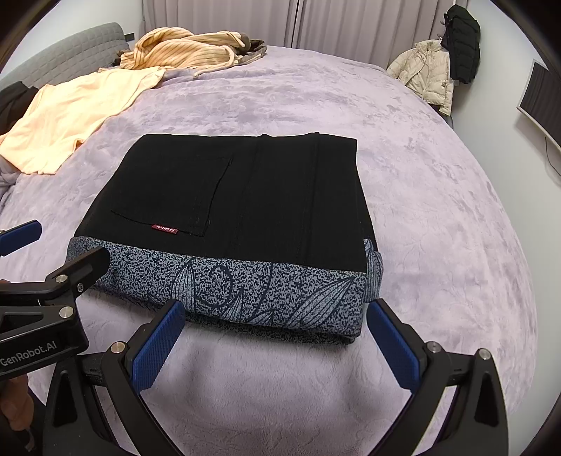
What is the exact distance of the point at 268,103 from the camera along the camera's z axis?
0.362m

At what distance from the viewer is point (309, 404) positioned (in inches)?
4.77

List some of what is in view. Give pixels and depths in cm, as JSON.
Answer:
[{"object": "lilac plush bedspread", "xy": [438, 228], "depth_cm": 21.7}]

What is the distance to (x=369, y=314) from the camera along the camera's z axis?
0.328 ft

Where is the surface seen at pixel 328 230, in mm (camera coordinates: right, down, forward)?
(37, -6, 146)

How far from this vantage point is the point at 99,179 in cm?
24.7

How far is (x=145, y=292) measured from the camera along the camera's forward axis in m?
0.119

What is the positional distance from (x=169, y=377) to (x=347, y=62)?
141.3 centimetres

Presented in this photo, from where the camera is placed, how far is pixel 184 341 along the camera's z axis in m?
0.144

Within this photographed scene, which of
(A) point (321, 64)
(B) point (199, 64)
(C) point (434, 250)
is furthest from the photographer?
(A) point (321, 64)

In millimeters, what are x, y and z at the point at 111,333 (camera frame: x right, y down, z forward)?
(-142, 81, 136)

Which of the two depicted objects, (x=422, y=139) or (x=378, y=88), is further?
(x=378, y=88)

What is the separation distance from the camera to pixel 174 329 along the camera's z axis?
3.61 inches

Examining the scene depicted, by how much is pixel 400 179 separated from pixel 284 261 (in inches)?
9.58

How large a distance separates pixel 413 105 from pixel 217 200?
824 mm

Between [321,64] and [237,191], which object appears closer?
[237,191]

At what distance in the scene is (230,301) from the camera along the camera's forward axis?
12.4 cm

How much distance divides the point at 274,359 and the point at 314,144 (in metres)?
0.194
